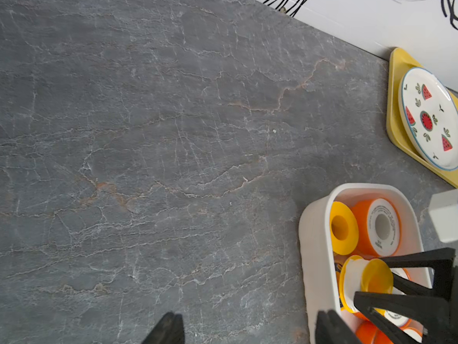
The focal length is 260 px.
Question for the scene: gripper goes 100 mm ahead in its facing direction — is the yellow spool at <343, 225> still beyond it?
yes
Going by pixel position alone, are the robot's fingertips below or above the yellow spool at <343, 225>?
below
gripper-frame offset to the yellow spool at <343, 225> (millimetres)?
114 mm right, 106 mm down, 193 mm forward
